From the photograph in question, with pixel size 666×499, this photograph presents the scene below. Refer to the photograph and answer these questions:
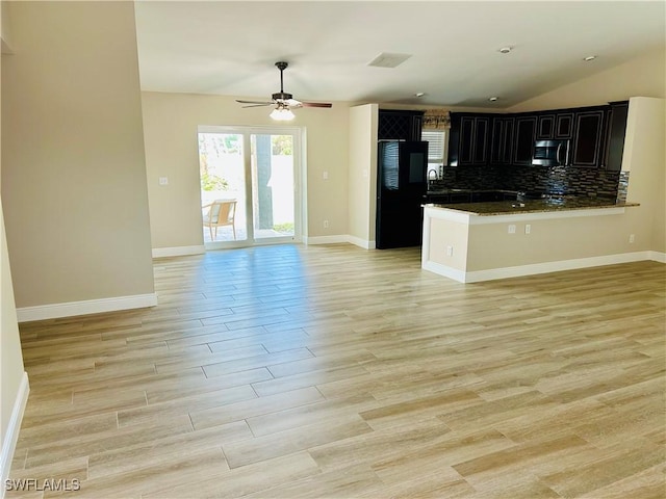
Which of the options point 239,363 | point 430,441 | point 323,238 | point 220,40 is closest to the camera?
point 430,441

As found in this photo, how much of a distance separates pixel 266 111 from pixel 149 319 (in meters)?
4.19

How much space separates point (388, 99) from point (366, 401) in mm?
5838

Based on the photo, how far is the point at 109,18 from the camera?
12.8ft

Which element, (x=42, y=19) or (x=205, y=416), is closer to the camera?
(x=205, y=416)

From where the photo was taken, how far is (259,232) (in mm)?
7680

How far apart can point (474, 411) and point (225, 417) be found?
56.4 inches

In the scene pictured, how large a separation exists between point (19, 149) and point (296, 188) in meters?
4.40

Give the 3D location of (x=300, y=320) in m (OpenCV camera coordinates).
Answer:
(-0.30, 0.64, 4.09)

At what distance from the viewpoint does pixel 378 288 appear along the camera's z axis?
513cm

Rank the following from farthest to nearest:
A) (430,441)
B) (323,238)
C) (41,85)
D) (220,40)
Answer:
(323,238)
(220,40)
(41,85)
(430,441)

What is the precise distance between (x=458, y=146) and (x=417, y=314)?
453 centimetres

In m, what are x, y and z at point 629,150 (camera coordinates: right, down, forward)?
(4.01, -1.35, 6.12)

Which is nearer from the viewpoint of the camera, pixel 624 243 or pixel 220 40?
pixel 220 40

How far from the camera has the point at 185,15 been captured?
411 centimetres

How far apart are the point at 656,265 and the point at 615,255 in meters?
0.54

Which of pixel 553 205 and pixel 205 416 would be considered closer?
pixel 205 416

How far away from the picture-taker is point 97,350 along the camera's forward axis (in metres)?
3.44

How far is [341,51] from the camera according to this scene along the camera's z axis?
522 centimetres

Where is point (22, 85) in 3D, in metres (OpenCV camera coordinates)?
(-2.59, -1.37, 3.77)

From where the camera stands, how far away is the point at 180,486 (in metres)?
2.02

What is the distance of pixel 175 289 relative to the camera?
16.6 ft

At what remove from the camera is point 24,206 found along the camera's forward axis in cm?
392
